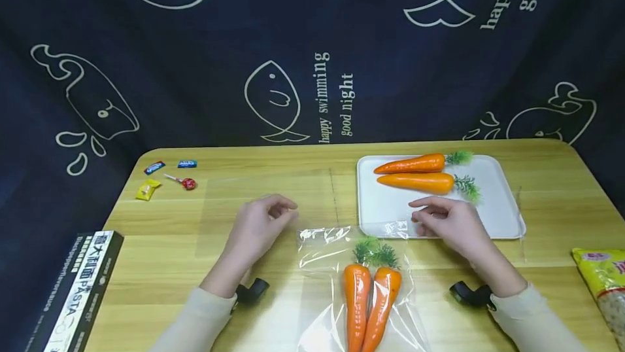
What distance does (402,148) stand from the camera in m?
0.701

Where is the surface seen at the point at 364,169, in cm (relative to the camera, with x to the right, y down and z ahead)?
(11.2, -1.7, 65.9)

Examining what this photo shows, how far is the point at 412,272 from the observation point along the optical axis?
0.507 meters

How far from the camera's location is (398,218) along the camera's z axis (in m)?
0.558

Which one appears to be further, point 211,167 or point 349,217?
point 211,167

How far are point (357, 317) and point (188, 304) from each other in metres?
0.240

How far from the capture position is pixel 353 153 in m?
0.706

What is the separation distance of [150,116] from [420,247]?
0.632 metres

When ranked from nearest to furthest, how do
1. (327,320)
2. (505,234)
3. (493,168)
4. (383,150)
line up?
(327,320) → (505,234) → (493,168) → (383,150)

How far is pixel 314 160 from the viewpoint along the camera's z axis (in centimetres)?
70.3

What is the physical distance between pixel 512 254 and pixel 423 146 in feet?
0.993

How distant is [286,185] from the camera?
0.662 metres

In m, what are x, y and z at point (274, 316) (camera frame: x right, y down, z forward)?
(-0.061, 0.249, 0.489)

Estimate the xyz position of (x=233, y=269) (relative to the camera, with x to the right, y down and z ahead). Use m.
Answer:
(-0.109, 0.143, 0.425)

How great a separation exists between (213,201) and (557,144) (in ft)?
2.551

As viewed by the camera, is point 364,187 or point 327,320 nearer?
point 327,320

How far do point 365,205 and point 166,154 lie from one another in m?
0.487

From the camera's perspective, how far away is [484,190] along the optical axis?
59.7cm

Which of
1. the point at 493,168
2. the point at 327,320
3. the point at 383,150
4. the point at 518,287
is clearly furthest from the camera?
the point at 383,150

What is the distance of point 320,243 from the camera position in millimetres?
542

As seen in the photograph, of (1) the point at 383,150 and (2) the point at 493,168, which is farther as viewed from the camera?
(1) the point at 383,150

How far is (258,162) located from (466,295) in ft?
1.649

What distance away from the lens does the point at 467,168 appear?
24.93 inches
